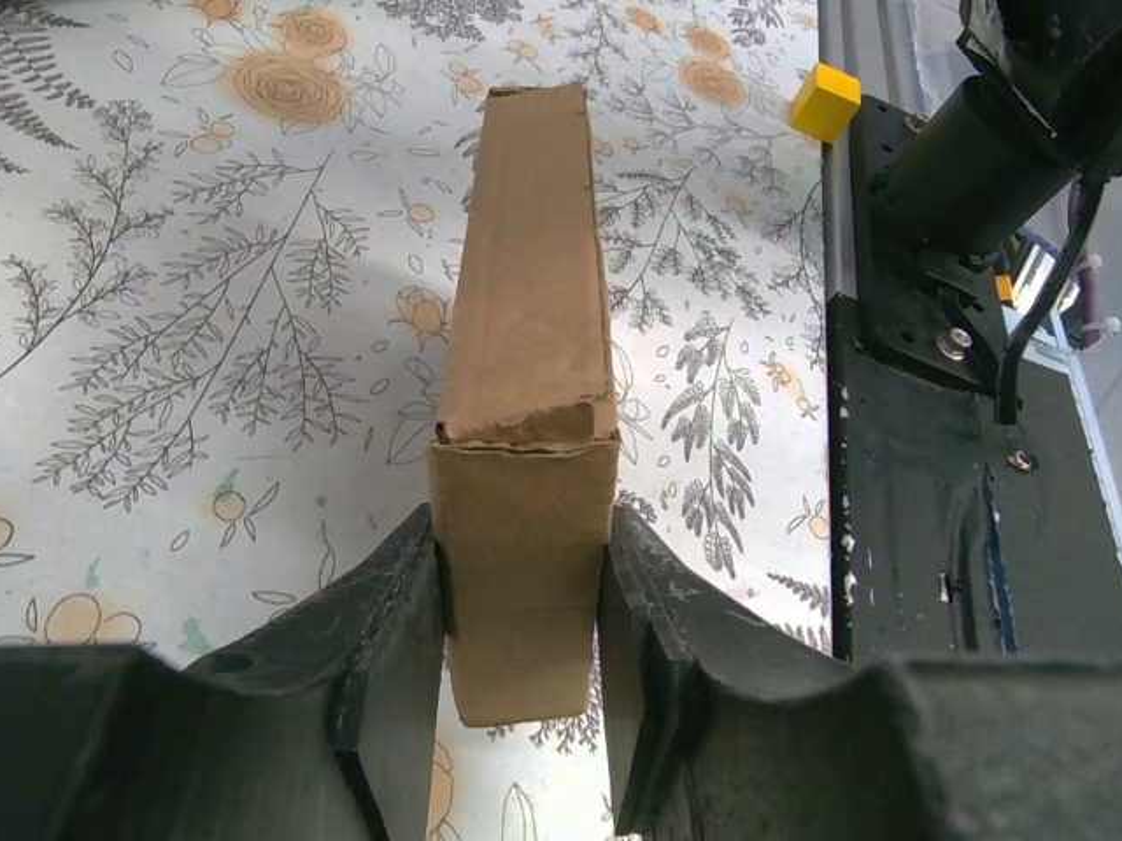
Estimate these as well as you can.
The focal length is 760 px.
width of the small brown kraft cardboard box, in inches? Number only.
1.0
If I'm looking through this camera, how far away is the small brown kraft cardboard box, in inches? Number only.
4.1
